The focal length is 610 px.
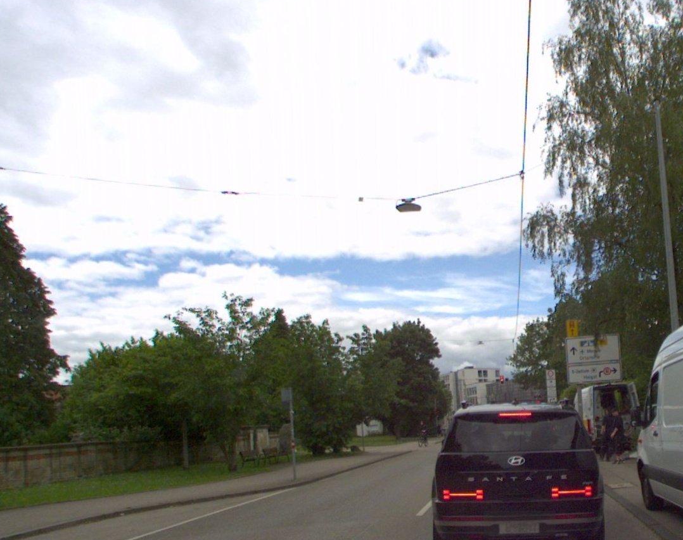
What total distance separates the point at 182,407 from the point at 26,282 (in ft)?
110

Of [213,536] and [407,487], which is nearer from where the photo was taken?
[213,536]

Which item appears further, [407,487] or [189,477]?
[189,477]

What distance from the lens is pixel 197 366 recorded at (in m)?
23.0

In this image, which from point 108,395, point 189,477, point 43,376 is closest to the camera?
point 189,477

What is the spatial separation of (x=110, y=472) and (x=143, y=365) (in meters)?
4.47

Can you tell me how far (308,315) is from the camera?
33247 mm

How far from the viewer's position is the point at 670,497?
273 inches

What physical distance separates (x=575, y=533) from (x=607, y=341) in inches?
686

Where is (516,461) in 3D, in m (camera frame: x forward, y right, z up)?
(5.57, 1.65, -1.77)

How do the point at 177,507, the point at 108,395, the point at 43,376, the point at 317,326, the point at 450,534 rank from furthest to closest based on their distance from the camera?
the point at 43,376
the point at 317,326
the point at 108,395
the point at 177,507
the point at 450,534

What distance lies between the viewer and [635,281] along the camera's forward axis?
755 inches

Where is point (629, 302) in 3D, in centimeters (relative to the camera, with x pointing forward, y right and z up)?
(1854, 915, -75)

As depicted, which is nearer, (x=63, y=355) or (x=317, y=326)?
(x=317, y=326)

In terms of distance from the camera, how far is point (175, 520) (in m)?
12.7

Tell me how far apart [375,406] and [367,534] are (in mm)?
28201

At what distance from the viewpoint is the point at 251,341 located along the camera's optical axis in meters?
24.8

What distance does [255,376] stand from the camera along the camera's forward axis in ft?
79.3

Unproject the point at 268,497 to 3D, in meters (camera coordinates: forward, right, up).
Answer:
(15.57, -1.80, -5.55)

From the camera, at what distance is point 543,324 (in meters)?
62.7

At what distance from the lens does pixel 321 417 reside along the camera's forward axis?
111 feet

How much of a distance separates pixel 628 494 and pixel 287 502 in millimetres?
7488

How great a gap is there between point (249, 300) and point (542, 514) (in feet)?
62.6
